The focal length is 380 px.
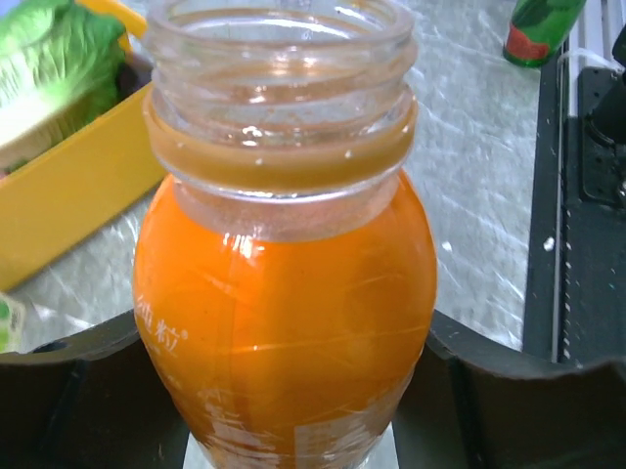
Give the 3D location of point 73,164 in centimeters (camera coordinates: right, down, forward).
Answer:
(-19.7, -6.0, 31.4)

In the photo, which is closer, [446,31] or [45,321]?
[45,321]

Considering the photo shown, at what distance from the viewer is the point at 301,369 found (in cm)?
6.8

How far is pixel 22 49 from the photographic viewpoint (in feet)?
0.967

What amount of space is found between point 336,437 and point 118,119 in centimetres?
32.2

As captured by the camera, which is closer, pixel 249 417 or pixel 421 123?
pixel 249 417

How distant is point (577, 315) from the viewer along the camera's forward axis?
324 mm

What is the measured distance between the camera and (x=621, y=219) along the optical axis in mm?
364

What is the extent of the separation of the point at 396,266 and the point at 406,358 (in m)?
0.020

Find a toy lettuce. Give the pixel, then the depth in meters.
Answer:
(39, 68), 0.302 meters

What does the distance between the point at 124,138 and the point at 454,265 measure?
1.045ft

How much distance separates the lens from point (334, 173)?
68 millimetres

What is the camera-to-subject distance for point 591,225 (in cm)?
36.4

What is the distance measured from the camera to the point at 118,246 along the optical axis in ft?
1.267

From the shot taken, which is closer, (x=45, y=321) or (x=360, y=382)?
(x=360, y=382)

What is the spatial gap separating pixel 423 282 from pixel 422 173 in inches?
13.75

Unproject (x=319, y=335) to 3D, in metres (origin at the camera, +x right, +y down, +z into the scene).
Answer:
(0.001, 0.017, 0.067)

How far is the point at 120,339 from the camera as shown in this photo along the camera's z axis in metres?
0.085
